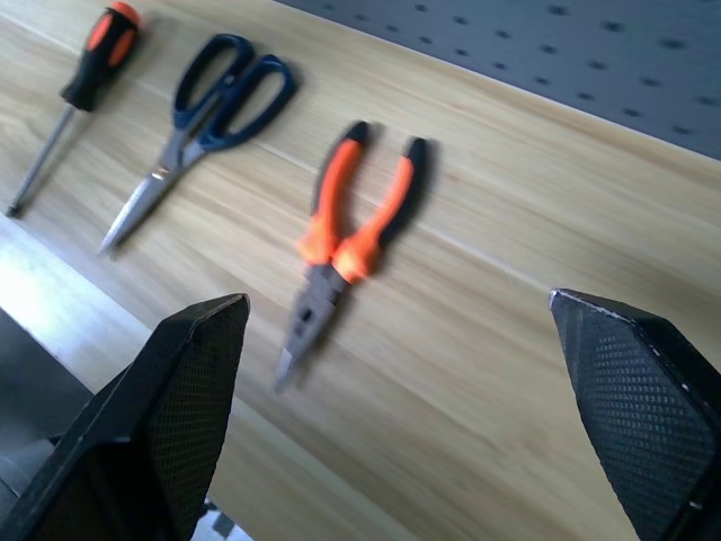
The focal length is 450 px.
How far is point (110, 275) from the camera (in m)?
0.284
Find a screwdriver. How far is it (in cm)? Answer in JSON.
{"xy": [114, 36], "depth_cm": 33.2}
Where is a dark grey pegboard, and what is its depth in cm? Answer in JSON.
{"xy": [634, 62], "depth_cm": 20.5}
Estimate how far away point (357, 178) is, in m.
0.262
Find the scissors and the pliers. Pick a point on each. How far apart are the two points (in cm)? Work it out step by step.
Scissors: pixel (201, 123), depth ≈ 30.0 cm
Pliers: pixel (339, 262), depth ≈ 24.1 cm
Difference across the image ≈ 13.4 cm
Depth difference = 30.0 - 24.1 = 5.9 cm
Distance = √(difference across the image² + depth difference²) = √(13.4² + 5.9²) = 14.6 cm
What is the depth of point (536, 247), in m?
0.224
